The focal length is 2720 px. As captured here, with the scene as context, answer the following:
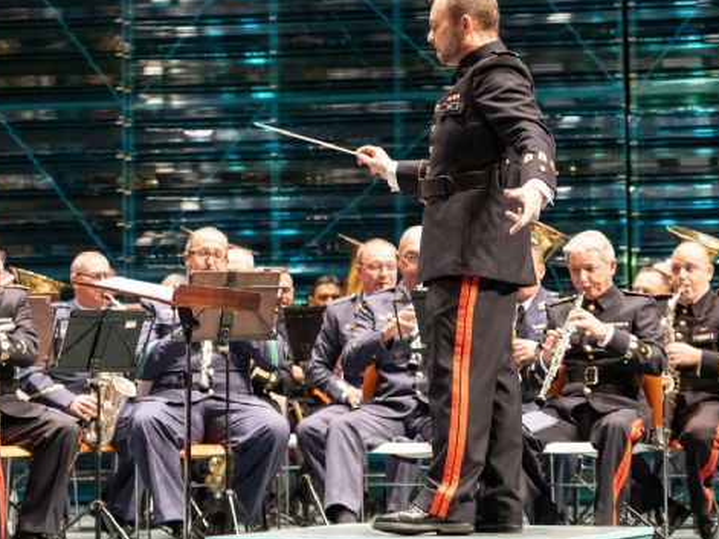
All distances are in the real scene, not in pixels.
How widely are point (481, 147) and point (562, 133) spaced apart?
426 inches

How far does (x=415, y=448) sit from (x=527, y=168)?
16.2 feet

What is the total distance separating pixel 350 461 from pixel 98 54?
285 inches

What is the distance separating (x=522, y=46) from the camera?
1805 cm

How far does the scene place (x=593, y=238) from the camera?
1217cm

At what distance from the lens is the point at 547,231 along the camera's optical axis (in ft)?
45.2

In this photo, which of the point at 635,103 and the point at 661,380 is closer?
the point at 661,380

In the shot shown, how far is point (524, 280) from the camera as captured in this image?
7346 millimetres

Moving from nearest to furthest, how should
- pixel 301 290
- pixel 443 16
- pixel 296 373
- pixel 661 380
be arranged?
1. pixel 443 16
2. pixel 661 380
3. pixel 296 373
4. pixel 301 290

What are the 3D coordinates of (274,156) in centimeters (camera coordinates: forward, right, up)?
(1858, -58, 77)

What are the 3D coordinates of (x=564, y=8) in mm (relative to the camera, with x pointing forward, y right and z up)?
(18025, 1358, 1733)

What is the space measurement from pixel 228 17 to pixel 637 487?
6460 mm

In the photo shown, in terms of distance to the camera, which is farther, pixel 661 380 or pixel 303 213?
pixel 303 213

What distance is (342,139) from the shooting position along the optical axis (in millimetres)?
18416

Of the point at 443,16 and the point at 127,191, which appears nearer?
the point at 443,16

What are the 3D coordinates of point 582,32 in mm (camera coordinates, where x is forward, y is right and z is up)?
(17972, 1475, 1566)

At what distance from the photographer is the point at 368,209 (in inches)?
724

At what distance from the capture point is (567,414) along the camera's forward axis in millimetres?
12083

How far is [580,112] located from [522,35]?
2.11ft

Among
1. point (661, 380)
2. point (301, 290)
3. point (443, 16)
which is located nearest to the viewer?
point (443, 16)

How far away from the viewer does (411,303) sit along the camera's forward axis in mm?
12592

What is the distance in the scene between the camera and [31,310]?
42.8ft

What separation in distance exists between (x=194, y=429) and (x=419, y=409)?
1050mm
